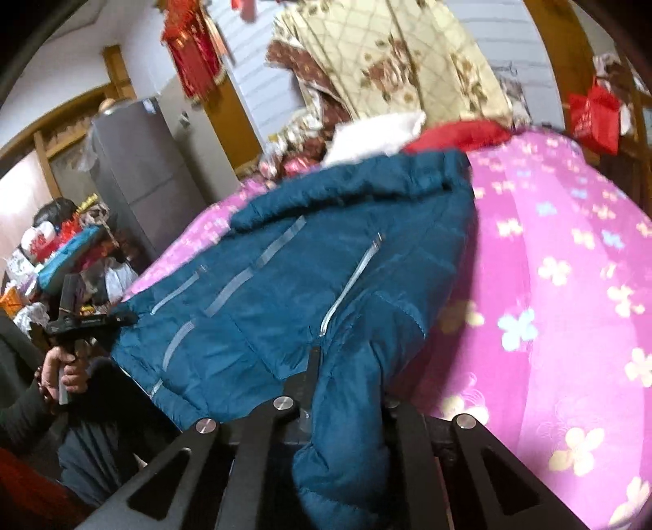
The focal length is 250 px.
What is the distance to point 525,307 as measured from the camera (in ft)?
0.52

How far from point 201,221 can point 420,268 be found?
105.0 cm

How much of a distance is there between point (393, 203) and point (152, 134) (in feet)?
5.75

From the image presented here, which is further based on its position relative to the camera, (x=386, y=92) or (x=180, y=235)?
(x=180, y=235)

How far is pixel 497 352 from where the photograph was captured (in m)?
0.15

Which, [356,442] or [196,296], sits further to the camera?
[196,296]

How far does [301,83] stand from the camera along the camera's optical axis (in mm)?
937

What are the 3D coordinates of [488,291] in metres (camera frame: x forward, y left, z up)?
(0.190, -0.141, -0.002)

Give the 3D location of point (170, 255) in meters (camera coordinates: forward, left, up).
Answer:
(0.831, 0.612, 0.131)

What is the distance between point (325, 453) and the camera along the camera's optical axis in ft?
0.21

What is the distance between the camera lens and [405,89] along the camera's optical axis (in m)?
0.80

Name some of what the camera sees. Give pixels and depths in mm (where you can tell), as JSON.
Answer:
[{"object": "grey fridge", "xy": [143, 171], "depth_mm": 1139}, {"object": "pink bedspread", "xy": [571, 294]}]

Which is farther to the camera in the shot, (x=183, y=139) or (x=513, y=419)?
(x=183, y=139)

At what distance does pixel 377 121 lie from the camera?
2.742 ft

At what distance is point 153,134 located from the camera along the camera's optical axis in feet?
3.72

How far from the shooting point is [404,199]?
34.5 cm

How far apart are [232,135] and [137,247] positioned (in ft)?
3.24

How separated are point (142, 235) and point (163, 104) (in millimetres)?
1282
